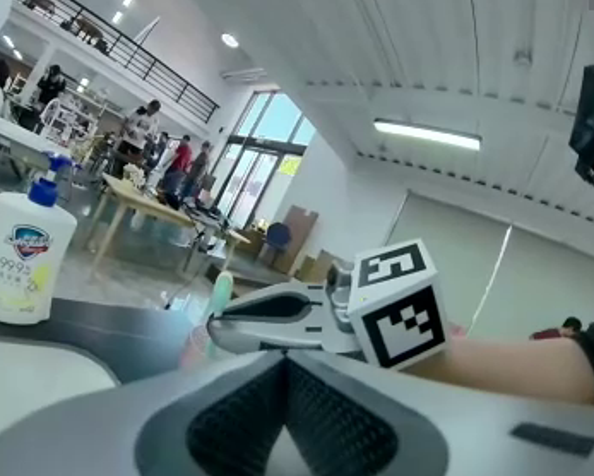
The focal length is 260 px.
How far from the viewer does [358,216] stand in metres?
4.18

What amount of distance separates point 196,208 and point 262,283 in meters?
1.62

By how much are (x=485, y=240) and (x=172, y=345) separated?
402.9cm

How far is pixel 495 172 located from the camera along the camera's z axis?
2784 mm

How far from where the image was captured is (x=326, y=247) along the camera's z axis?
4352 millimetres

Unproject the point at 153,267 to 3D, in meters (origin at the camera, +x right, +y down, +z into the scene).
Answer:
(-1.467, 0.318, 2.416)

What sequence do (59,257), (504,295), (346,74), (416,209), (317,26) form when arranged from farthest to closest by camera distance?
(416,209) > (504,295) > (346,74) > (317,26) > (59,257)

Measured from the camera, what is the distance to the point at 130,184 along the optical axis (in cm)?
164.1

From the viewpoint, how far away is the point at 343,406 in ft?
0.23

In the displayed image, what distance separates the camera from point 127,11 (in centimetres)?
425.9

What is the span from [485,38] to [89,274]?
3.23 m

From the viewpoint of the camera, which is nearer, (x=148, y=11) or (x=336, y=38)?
(x=336, y=38)

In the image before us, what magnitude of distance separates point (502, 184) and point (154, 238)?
4245 mm

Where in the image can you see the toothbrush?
(221, 291)

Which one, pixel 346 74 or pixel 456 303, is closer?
pixel 346 74

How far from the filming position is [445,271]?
341.3cm

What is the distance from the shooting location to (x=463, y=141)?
2090 millimetres

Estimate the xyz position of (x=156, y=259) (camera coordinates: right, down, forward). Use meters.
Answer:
(-1.442, 0.230, 2.443)
